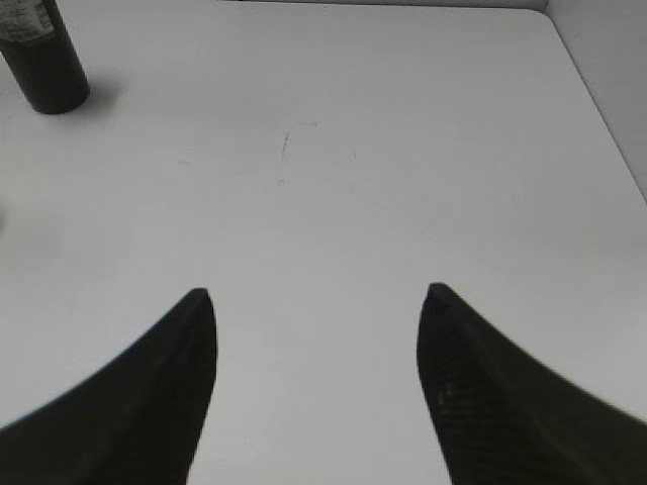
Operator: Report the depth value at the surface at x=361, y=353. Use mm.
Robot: Its depth is about 339 millimetres.
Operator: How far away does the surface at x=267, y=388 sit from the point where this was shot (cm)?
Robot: About 32.4 centimetres from the camera.
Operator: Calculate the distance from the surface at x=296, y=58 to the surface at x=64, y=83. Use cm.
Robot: approx 23.2 centimetres
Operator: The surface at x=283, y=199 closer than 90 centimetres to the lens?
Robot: yes
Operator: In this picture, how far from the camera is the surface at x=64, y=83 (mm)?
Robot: Depth: 465 millimetres.
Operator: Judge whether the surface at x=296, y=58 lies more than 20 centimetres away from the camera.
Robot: yes
